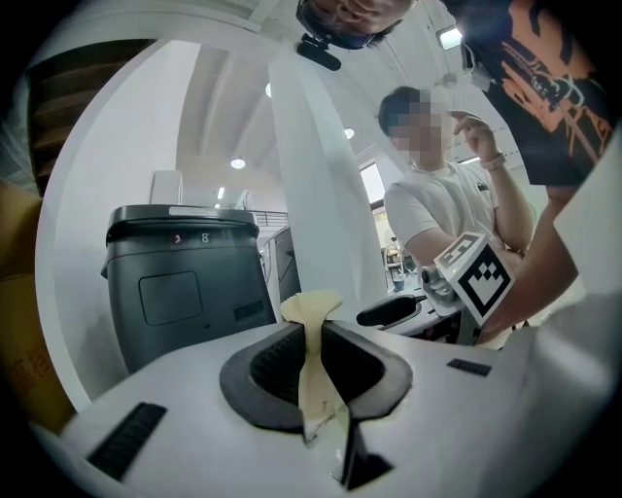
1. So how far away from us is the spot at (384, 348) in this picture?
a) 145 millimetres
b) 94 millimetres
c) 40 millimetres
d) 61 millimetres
d
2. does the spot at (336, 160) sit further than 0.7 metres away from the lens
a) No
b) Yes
a
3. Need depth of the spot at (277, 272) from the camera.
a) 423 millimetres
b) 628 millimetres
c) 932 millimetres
c
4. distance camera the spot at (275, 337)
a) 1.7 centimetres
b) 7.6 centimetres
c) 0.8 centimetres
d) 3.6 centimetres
b
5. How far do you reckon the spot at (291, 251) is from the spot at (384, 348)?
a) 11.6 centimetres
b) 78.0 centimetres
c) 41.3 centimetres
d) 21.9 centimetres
b
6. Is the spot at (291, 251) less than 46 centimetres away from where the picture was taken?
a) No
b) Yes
a
